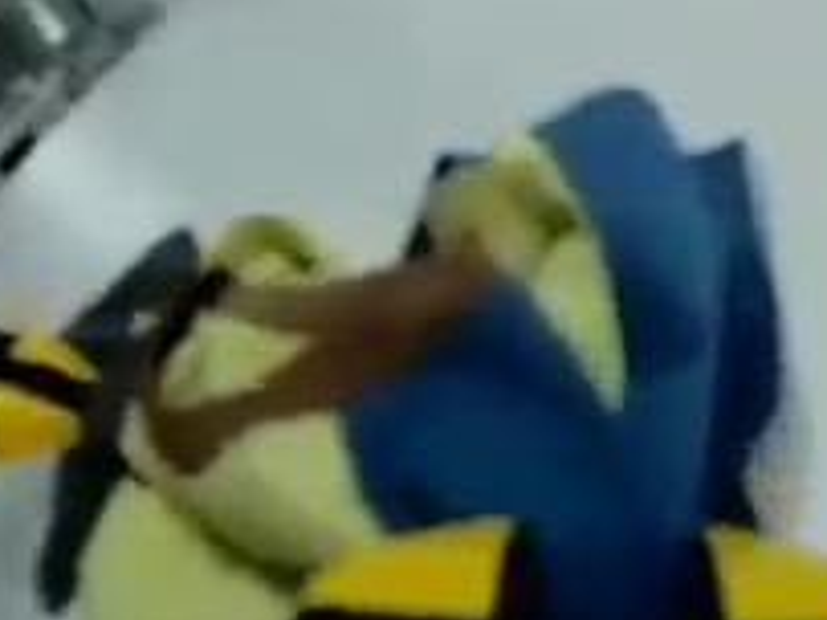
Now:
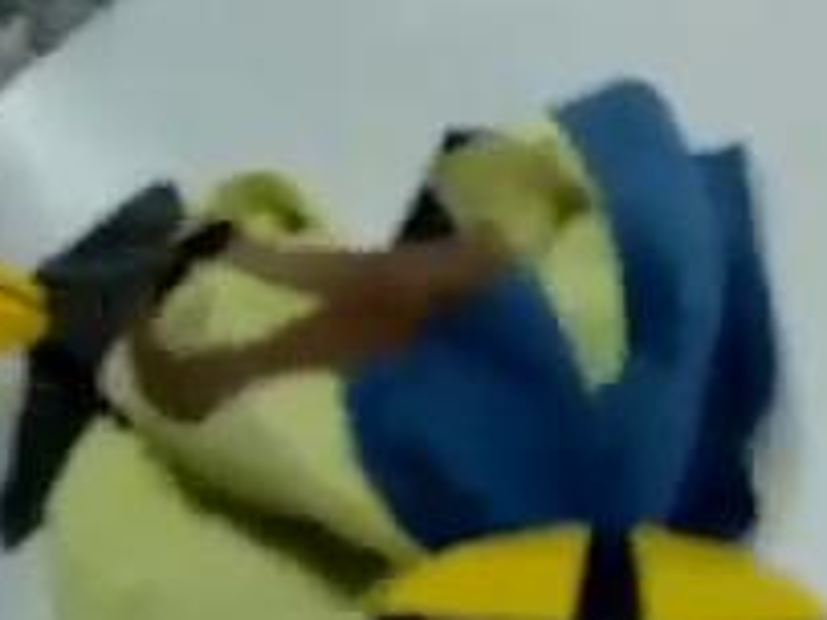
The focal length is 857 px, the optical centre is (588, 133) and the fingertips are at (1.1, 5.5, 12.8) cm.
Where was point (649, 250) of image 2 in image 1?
[641, 263]
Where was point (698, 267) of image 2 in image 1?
[695, 273]
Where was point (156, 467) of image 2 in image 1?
[181, 523]
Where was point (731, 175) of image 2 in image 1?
[729, 174]
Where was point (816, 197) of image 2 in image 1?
[817, 183]
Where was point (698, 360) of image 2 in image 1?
[703, 367]
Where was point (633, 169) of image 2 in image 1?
[620, 180]
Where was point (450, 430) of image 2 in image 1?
[452, 460]
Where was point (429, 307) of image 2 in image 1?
[422, 337]
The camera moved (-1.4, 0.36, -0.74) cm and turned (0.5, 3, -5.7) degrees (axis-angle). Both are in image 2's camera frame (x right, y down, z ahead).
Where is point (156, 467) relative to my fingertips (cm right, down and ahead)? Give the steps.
Same point in image 1: (181, 523)
Lens distortion: too large to triangulate
Depth by eye: about 21.0 cm
Right of the camera: about -12.4 cm
Down from the camera: about 9.6 cm
From the fingertips = (right, down, depth) - fingertips = (-12.4, 9.6, 21.0) - (1.1, 5.5, 12.8) = (-13.5, 4.1, 8.2) cm
Is that point where the fingertips would close? no
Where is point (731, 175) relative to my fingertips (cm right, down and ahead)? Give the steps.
Same point in image 1: (729, 174)
Lens distortion: small
Corrected for the turn = (729, 174) rotated by (-0.5, -3, 5.7) degrees = (678, 193)
Parallax in x = 678 - 731 = -53 px
Pixels from centre = 678 - 588 = 90 px
Depth = (focal length * move right - pixels from centre * move ahead) / parallax = (857 * (-1.4) - 90 * (-0.74)) / (-53) = (-1199.8 - (-66.6)) / (-53) = -1133.2 / (-53) = 21.4 cm
Right of the camera = (x - centre x) * depth / focal length = (731 - 588) * 21.4 / 857 = 3.6 cm
Down from the camera = (y - centre y) * depth / focal length = (175 - 133) * 21.4 / 857 = 1.0 cm
From the fingertips = (right, down, depth) - fingertips = (3.6, 1.0, 21.4) - (1.1, 5.5, 12.8) = (2.5, -4.5, 8.6) cm
Is that point where the fingertips would close? no
